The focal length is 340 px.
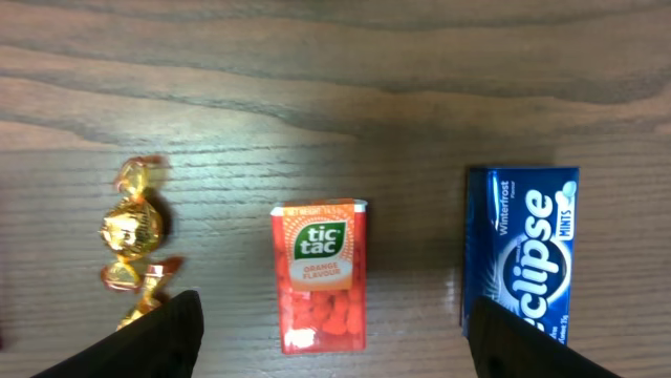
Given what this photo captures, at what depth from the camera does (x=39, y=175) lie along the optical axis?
0.475 feet

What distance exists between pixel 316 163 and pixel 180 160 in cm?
5.9

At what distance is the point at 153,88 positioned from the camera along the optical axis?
144mm

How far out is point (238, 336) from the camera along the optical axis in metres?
0.157

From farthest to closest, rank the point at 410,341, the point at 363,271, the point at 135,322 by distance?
the point at 410,341
the point at 363,271
the point at 135,322

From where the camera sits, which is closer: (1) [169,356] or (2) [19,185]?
(1) [169,356]

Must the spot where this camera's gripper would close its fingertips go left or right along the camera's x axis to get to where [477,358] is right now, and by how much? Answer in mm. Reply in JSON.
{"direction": "right", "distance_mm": 37}

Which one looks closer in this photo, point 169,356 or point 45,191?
point 169,356

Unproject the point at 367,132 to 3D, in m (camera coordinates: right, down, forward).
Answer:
(0.018, -0.026, 0.152)

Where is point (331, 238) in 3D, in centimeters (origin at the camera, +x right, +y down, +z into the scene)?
(0.1, 2.0, 13.7)

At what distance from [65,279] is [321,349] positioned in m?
0.117

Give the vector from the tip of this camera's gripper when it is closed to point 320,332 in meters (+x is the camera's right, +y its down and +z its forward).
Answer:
(-0.004, 0.024, 0.046)

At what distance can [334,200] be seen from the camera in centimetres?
15.3

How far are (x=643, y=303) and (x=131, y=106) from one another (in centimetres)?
26.1

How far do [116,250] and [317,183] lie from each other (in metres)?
0.088

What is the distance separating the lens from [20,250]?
0.147 m

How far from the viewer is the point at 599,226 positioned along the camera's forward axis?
164 millimetres

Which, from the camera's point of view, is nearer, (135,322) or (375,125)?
(135,322)

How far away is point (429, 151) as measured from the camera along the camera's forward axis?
155mm

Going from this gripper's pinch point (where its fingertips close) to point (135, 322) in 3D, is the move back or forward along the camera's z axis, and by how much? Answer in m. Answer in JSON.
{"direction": "back", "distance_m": 0.019}

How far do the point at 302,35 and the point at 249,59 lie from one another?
0.025 m

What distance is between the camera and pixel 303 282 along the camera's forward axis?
0.455 ft

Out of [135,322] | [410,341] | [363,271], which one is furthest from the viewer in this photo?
[410,341]

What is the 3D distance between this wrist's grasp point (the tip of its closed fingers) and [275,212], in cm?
5.3

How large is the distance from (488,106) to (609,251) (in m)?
0.095

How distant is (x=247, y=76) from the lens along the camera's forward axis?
0.481 feet

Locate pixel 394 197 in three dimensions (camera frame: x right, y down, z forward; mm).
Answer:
(31, 4, 156)
